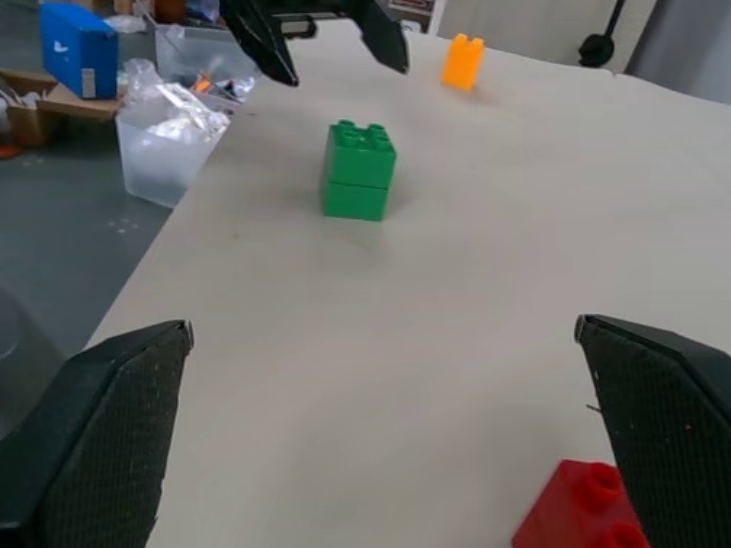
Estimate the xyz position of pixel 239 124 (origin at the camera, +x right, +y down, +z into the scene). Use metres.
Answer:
(-0.081, -0.095, 0.367)

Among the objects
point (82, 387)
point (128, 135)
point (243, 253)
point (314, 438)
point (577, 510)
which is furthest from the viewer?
point (128, 135)

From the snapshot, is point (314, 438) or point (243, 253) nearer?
point (314, 438)

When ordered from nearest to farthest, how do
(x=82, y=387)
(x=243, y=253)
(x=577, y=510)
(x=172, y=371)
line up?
(x=82, y=387), (x=172, y=371), (x=577, y=510), (x=243, y=253)

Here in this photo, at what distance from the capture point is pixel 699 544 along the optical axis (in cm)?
6.8

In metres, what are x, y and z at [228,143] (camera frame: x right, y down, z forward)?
(-0.082, -0.078, 0.344)

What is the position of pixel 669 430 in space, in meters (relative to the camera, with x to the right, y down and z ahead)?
(0.040, 0.021, 0.075)

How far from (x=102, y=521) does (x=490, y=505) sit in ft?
0.442

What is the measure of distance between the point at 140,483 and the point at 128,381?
0.014 metres

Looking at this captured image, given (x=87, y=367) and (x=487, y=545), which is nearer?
(x=87, y=367)

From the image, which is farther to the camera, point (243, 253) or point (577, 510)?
point (243, 253)

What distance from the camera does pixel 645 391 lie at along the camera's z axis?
81 mm

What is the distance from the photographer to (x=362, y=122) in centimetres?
41.4

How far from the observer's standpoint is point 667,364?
0.251 feet

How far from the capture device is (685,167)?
1.608 feet

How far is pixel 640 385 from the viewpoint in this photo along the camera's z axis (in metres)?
0.083

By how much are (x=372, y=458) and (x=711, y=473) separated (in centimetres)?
12.3

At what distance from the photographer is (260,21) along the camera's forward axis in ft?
1.073

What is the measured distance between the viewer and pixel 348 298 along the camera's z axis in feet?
0.812

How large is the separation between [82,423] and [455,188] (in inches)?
12.41

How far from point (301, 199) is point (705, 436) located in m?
0.261

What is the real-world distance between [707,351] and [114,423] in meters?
0.077

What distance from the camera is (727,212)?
0.418 metres
